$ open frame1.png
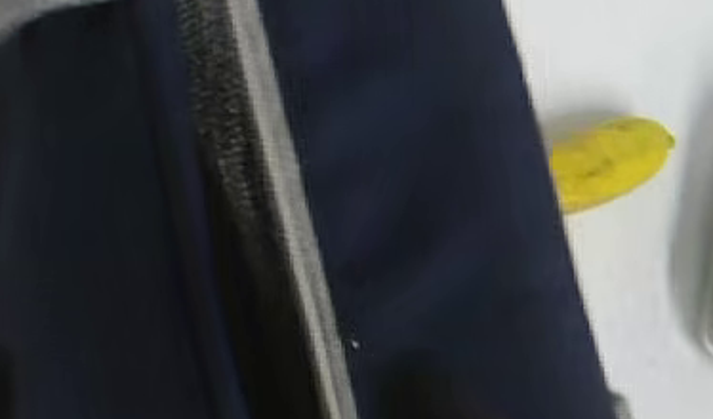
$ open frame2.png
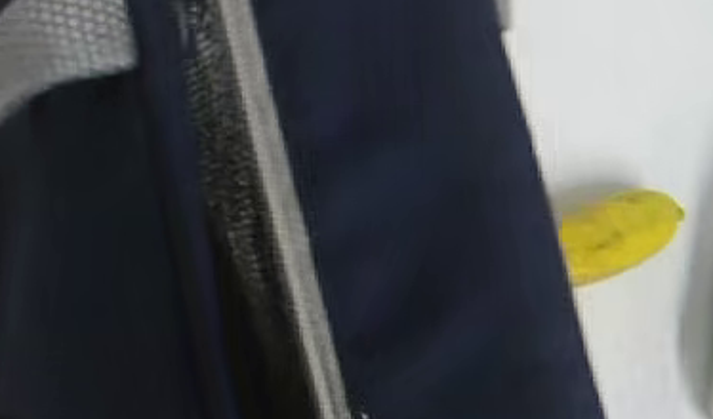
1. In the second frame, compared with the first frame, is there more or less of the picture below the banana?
less
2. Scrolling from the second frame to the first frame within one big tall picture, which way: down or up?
down
